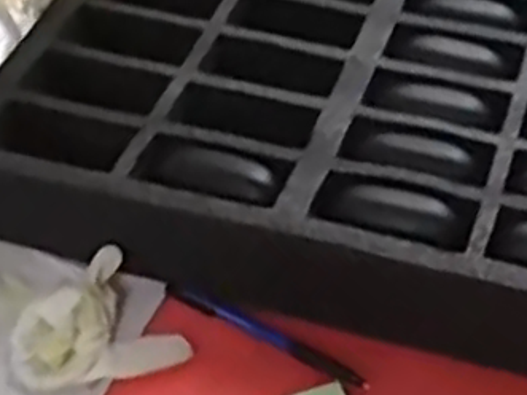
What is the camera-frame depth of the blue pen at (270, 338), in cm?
55.2
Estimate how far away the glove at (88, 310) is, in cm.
54.6
